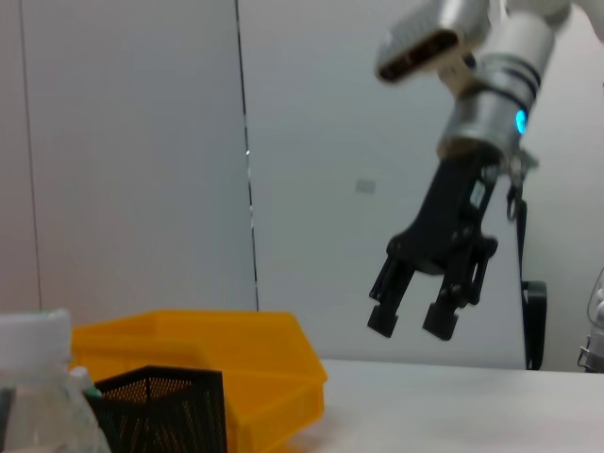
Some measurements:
[request] Between the spot at 583,214 and the spot at 518,273, which is further from where the shot was taken?
[reply] The spot at 583,214.
[request] I want to know how far the spot at 151,70 is from the camera.
[reply] 75.9 cm.
[request] Which is nearer to the camera, would you say: the spot at 315,135 or the spot at 132,244?
[reply] The spot at 132,244.
[request] The spot at 211,276 is less than 30 cm from camera, true? Return a boolean.
[reply] False
